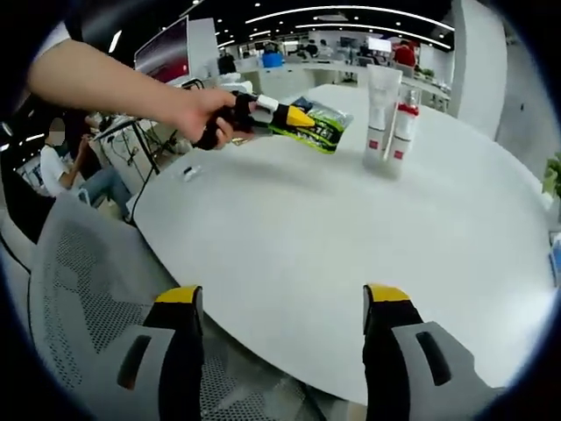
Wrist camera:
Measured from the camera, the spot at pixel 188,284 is 7.7 inches away.
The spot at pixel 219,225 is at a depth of 10.2 inches.
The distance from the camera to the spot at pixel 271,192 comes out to 11.6 inches.
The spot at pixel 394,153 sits 9.9 inches from the camera.
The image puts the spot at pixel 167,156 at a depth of 73.1 inches.
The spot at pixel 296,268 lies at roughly 8.0 inches from the camera.
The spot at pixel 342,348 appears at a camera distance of 5.3 inches.
